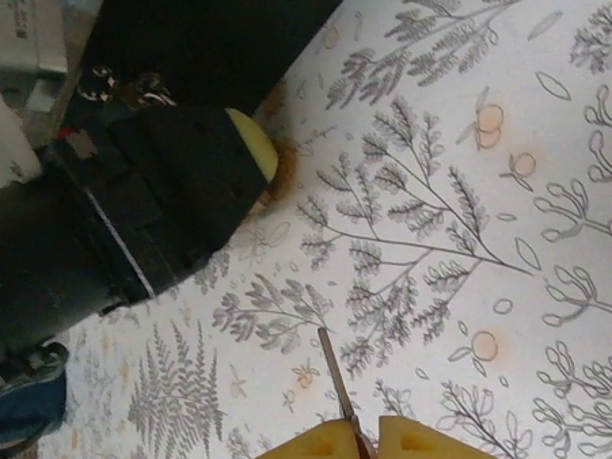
Input: Say the depth of the spot at (322, 217). (in m) Answer in a sentence.
Output: Looking through the camera, the spot at (322, 217) is about 0.228m away.
Input: What depth does the camera see the spot at (417, 109) at (m)? Answer in a sentence.
Output: From the lens, the spot at (417, 109) is about 0.187m away.
Input: What's the depth to the spot at (562, 75) (m)? Answer in a sentence.
Output: The spot at (562, 75) has a depth from the camera of 0.141m.
Input: The spot at (300, 280) vs the spot at (97, 198): how much deeper into the scene is the first (m)? Answer in a sentence.
Output: From the viewpoint, the spot at (300, 280) is farther than the spot at (97, 198) by approximately 0.057m.
